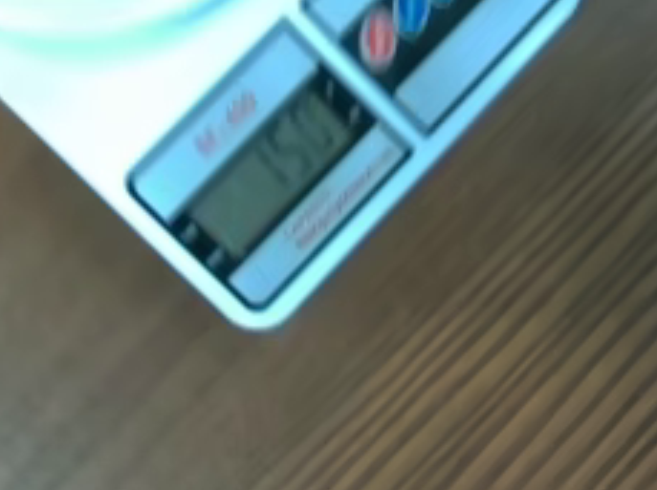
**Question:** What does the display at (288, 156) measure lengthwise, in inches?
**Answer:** Somewhere around 2.0 in.

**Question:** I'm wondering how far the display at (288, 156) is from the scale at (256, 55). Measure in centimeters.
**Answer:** Close to 3.1 cm.

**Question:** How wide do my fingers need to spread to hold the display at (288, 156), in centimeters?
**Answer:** Close to 2.1 cm.

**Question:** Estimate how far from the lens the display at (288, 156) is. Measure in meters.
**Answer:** Depth: 0.273 m.

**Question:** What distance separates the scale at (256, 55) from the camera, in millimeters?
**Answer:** 271 mm or so.

